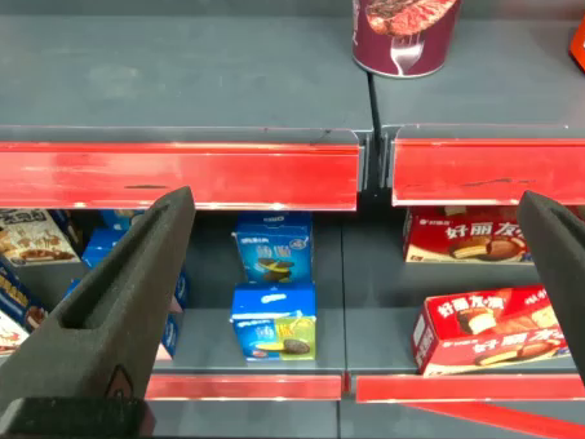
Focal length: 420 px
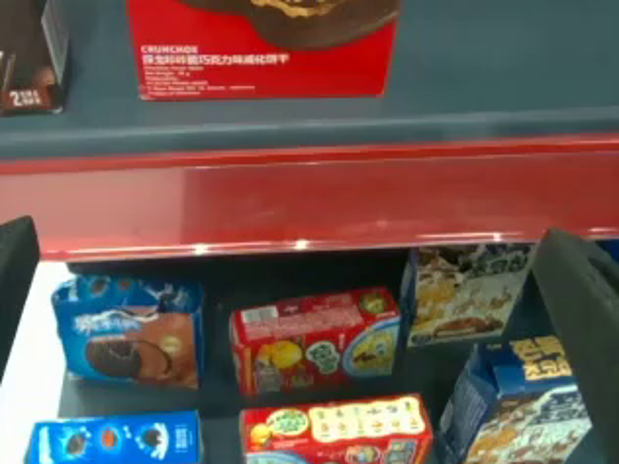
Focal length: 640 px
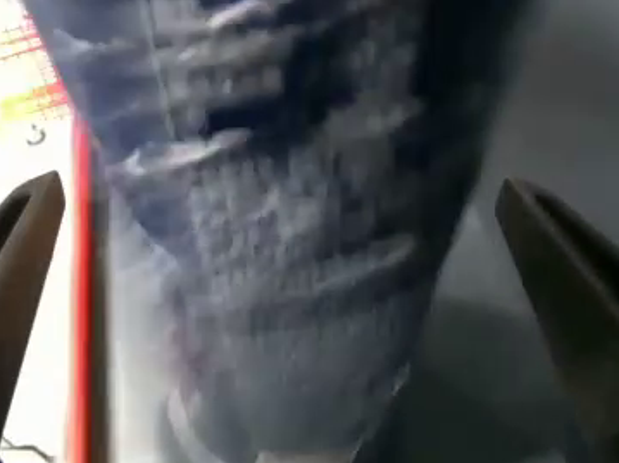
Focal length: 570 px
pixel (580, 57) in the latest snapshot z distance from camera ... 26.8 centimetres
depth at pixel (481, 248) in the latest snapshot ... 21.4 centimetres
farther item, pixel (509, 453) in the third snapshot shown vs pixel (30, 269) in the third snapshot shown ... Pixel (509, 453) in the third snapshot shown
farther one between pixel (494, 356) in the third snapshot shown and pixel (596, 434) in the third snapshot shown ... Pixel (494, 356) in the third snapshot shown
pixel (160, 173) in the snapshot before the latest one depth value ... 23.0 centimetres
